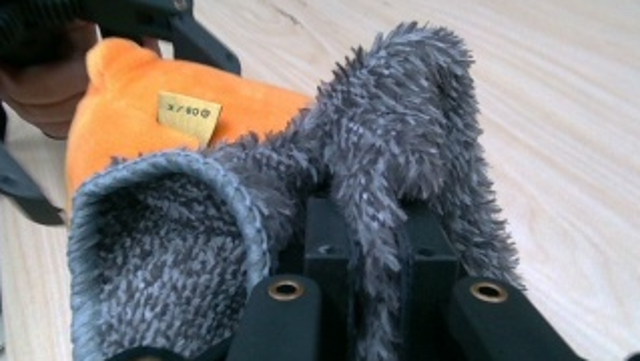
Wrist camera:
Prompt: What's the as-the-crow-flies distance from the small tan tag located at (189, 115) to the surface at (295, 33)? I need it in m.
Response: Around 0.266 m, point to point.

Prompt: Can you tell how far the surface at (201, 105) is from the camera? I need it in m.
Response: The depth is 0.134 m.

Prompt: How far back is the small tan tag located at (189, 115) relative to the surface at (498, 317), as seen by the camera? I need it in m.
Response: 0.075 m more distance.

